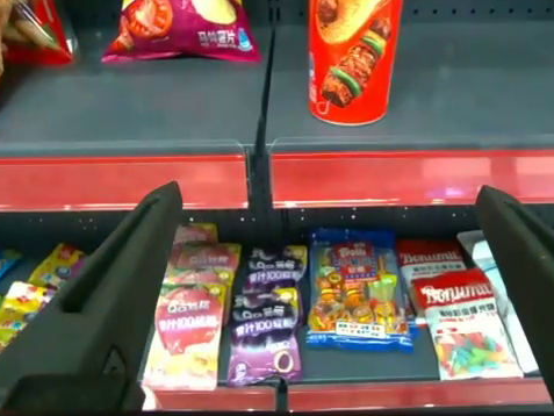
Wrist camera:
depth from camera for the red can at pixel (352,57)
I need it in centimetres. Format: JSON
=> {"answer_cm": 25.8}
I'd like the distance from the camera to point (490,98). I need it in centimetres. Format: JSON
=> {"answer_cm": 30.1}
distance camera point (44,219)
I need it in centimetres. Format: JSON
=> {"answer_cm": 74.1}
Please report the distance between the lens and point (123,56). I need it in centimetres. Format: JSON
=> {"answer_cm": 42.5}
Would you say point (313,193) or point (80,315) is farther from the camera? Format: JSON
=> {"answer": "point (313,193)"}
